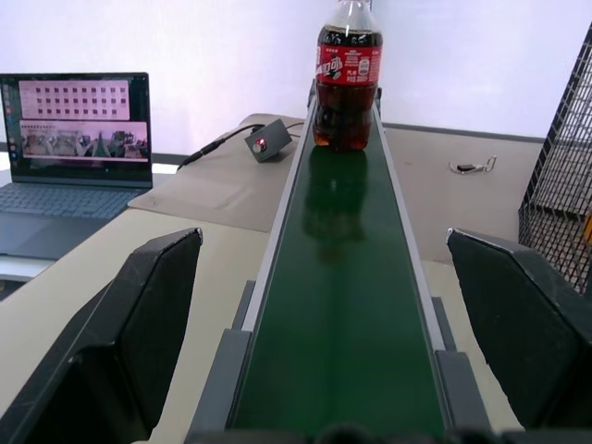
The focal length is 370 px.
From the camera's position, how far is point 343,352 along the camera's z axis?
6.15 inches

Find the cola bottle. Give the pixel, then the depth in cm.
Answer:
(347,80), 32.5 cm

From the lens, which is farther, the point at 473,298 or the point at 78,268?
the point at 78,268

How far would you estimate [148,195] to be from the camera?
45.7 cm

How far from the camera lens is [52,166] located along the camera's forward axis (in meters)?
0.763

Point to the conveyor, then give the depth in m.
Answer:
(342, 305), 0.179 m

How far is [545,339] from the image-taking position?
0.213 ft

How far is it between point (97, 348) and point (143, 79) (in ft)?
2.545

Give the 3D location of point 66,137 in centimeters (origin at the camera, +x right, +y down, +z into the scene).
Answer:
(-47.2, -17.6, 75.2)

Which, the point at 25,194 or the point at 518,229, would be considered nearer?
the point at 518,229

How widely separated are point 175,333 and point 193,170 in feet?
1.520

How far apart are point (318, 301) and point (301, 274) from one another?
21 mm

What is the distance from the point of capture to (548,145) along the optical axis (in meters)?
0.356

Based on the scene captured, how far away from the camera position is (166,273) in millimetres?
78

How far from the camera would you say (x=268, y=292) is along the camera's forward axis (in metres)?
0.185

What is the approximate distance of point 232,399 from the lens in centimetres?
13.1

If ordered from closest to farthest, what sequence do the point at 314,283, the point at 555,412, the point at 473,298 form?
the point at 555,412, the point at 473,298, the point at 314,283

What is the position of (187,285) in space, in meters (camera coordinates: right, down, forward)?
(-0.027, 0.016, 0.093)
